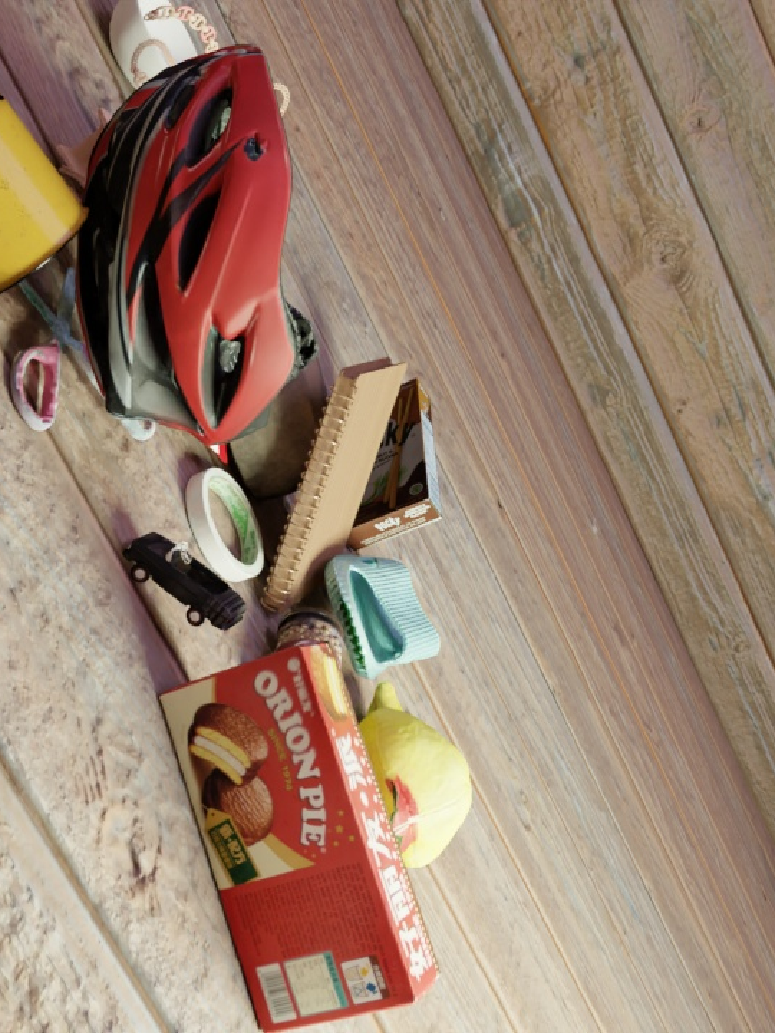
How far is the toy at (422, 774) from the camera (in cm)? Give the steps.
Endpoints: (383, 682), (439, 856)
Physical size ≈ 15.5 cm
Size in pixels = √((439 − 383)² + (856 − 682)²) = 183 px
Focal length ≈ 1320 px
Depth = focal length × physical size / size in pixels = 1320 × 15.5 / 183 = 111.8 cm
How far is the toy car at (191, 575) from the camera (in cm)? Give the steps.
Endpoints: (131, 541), (238, 623)
Physical size ≈ 9.5 cm
Size in pixels = √((238 − 131)² + (623 − 541)²) = 135 px
Depth = focal length × physical size / size in pixels = 1320 × 9.5 / 135 = 92.9 cm
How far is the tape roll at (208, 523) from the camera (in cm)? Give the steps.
Endpoints: (211, 467), (235, 584)
Physical size ≈ 9.7 cm
Size in pixels = √((235 − 211)² + (584 − 467)²) = 119 px
Depth = focal length × physical size / size in pixels = 1320 × 9.7 / 119 = 107.6 cm
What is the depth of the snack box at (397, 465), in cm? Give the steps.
Endpoints: (416, 378), (357, 551)
Physical size ≈ 19.0 cm
Size in pixels = √((416 − 357)² + (551 − 378)²) = 183 px
Depth = focal length × physical size / size in pixels = 1320 × 19.0 / 183 = 137.0 cm
